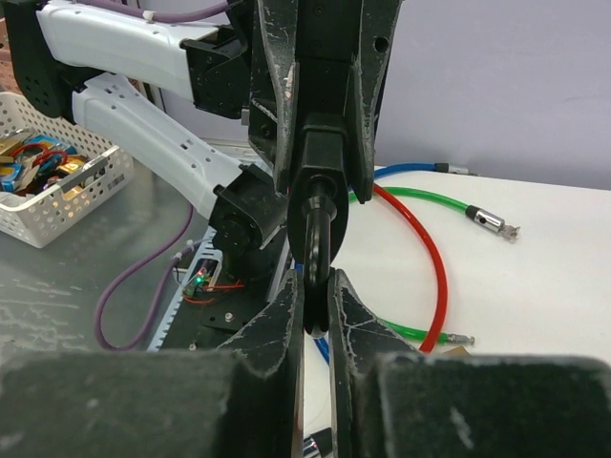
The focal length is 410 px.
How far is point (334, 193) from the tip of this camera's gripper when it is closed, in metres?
0.034

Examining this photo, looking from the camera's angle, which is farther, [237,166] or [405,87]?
[405,87]

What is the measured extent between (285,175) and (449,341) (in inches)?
14.97

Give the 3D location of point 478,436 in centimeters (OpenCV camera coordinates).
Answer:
(1.3, 1.5, 3.0)

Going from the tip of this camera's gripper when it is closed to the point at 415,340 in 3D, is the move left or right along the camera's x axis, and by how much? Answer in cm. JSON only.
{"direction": "right", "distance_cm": 12.5}

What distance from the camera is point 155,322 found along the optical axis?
0.504m

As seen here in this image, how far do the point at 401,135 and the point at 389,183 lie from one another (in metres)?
0.101

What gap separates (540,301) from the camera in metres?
0.520

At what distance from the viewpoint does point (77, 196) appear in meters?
0.607

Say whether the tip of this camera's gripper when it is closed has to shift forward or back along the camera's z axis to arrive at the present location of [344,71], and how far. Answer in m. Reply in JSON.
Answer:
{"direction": "forward", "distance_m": 0.054}

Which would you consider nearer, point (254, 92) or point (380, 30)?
point (380, 30)

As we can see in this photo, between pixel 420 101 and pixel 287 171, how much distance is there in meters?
0.582

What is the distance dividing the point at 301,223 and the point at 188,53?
0.248 meters

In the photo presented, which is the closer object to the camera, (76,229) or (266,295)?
(266,295)

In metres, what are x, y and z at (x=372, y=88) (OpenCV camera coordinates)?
(0.033, -0.068, 0.197)

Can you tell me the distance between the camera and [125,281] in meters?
0.550

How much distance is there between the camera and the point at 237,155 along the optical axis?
2.518 feet

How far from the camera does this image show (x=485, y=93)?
65.8 cm

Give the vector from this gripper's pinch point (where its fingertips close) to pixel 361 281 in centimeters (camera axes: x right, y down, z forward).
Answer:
(7.0, 5.3, 39.7)

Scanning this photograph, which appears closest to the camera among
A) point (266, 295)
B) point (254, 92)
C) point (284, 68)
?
point (284, 68)

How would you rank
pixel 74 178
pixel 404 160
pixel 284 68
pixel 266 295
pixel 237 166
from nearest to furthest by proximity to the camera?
pixel 284 68
pixel 237 166
pixel 266 295
pixel 74 178
pixel 404 160

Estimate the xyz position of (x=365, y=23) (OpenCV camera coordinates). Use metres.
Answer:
(0.030, -0.101, 0.202)

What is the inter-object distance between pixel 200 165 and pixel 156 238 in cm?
20.2

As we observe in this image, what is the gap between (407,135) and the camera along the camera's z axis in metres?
0.734

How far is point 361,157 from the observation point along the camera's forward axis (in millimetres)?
182

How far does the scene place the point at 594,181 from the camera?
28.48 inches

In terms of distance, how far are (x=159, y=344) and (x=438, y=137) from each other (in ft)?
1.831
